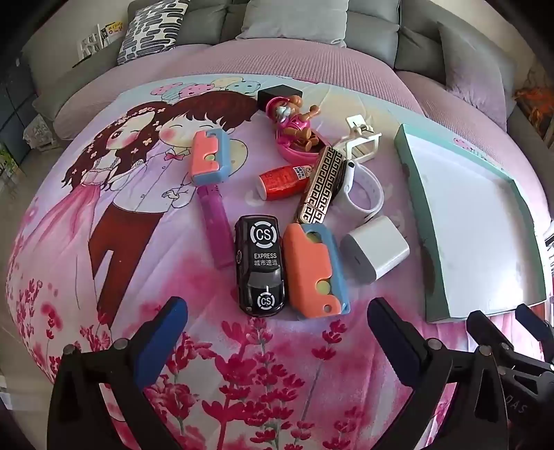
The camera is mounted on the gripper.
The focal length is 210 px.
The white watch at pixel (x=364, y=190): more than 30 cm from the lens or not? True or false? false
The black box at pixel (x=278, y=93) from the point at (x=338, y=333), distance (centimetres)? around 27.5 cm
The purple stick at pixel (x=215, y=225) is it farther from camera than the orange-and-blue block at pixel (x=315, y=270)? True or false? true
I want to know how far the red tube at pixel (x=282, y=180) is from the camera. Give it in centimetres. around 17.7 cm
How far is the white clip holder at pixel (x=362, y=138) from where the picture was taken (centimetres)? around 18.4 cm
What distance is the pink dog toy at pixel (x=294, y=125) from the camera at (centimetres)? around 19.3 cm
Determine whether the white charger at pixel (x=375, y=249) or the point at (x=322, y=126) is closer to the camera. the white charger at pixel (x=375, y=249)
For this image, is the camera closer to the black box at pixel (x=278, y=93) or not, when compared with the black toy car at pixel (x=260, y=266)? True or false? false
